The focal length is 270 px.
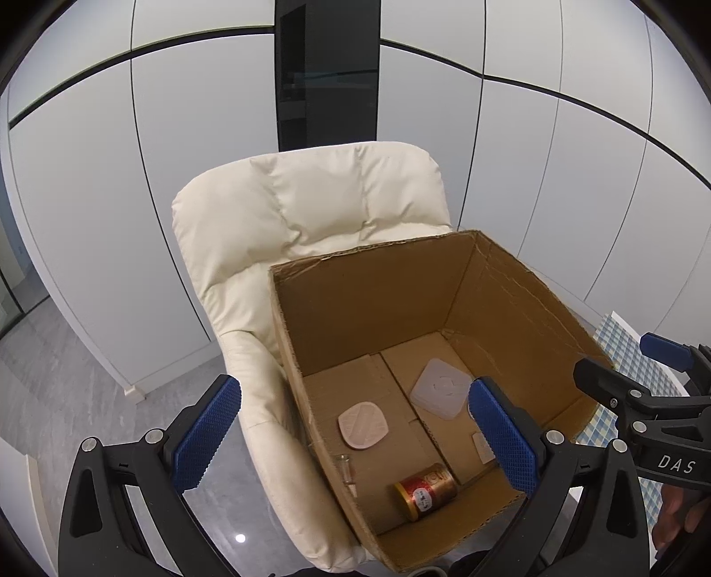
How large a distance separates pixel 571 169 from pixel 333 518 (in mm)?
1491

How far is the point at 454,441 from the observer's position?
341mm

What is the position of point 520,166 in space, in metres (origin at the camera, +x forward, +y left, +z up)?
(1.087, -0.858, 0.688)

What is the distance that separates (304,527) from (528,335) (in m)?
0.351

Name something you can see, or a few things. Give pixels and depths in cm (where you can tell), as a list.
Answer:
- small glass (345, 466)
- grey square lid (441, 387): 37.9 cm
- open cardboard box (369, 306): 36.6 cm
- cream armchair (307, 209): 44.0 cm

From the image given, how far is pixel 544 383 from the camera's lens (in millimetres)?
295

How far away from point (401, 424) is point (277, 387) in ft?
0.601

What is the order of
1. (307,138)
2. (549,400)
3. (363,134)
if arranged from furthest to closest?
(363,134)
(307,138)
(549,400)

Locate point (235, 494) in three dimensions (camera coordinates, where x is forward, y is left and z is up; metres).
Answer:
(0.584, 0.341, -0.559)

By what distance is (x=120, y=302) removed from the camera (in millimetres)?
580

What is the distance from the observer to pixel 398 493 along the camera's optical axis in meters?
0.255

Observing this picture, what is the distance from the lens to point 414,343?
0.477m

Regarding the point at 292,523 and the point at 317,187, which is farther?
the point at 317,187

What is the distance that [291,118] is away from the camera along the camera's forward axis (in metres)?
0.636

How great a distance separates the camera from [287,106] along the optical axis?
60.4 centimetres

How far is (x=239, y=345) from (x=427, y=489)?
29.9cm

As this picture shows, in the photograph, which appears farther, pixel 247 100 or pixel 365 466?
pixel 247 100

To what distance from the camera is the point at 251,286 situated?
385 millimetres
